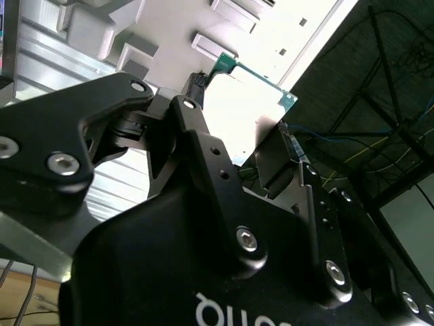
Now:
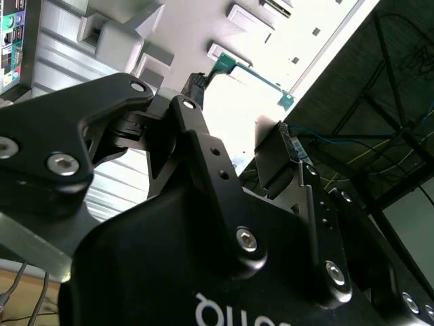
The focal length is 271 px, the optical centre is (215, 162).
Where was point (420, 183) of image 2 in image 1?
[416, 182]
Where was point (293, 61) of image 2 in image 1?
[280, 53]
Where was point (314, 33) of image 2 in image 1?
[301, 24]
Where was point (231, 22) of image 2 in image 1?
[215, 11]
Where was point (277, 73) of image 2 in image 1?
[264, 65]
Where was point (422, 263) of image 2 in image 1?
[419, 262]
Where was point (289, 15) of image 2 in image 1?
[273, 3]
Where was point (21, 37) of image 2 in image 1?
[1, 27]
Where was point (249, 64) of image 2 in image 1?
[235, 56]
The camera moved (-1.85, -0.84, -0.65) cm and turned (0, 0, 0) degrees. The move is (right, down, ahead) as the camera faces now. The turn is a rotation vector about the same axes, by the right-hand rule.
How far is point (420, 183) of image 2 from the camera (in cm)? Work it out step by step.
Match in image 1: (416, 182)
Lens distortion: small
Without the rotation = (416, 182) rotated by (0, 0, 0) degrees = (416, 182)
Shift in x = 416 - 420 = -4 px, too small to triangulate
Depth by eye ~ 112.0 cm
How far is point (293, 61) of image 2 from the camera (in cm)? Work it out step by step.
Match in image 1: (280, 53)
Lens distortion: small
Without the rotation = (280, 53) rotated by (0, 0, 0) degrees = (280, 53)
Shift in x = 280 - 293 = -13 px
Pixels from centre = 280 - 215 = 65 px
Depth = (focal length * move right - pixels from centre * move ahead) / shift = (271 * (-1.85) - 65 * (-0.65)) / (-13) = (-501.35 - (-42.25)) / (-13) = -459.1 / (-13) = 35.3 cm
